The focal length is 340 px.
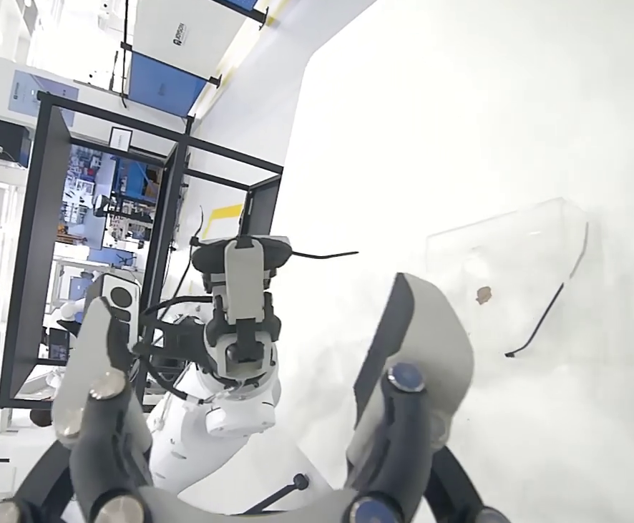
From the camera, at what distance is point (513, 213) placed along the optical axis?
27.8 centimetres

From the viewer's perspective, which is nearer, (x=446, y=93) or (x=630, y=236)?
(x=630, y=236)

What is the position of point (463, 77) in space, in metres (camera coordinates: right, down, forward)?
(0.134, -0.169, 0.339)

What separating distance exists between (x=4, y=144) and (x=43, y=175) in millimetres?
2930

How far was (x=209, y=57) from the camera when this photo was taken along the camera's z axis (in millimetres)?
3003

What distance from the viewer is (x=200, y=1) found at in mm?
2426

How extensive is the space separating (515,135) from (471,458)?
9.69 inches

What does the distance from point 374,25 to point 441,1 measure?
12.1 centimetres

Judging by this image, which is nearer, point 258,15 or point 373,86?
point 373,86

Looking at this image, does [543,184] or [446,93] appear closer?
[543,184]

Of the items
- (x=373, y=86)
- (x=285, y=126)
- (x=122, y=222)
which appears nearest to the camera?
(x=373, y=86)

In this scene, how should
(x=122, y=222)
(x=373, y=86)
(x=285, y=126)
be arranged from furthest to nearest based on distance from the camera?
(x=122, y=222) > (x=285, y=126) > (x=373, y=86)

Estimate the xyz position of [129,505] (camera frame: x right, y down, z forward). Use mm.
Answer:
(-33, 44, 55)

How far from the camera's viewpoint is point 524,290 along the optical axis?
0.261 meters

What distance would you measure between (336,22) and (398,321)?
6.848 feet

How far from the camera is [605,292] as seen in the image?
222 millimetres

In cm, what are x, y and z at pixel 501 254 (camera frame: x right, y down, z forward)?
(13.7, -0.4, 28.0)

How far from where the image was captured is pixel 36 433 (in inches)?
148.51

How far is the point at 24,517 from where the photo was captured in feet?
0.183

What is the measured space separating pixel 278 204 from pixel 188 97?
3.529 meters

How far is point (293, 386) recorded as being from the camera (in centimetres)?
47.7

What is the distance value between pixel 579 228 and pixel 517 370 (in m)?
0.102

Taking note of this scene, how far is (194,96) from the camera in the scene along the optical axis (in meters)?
3.463
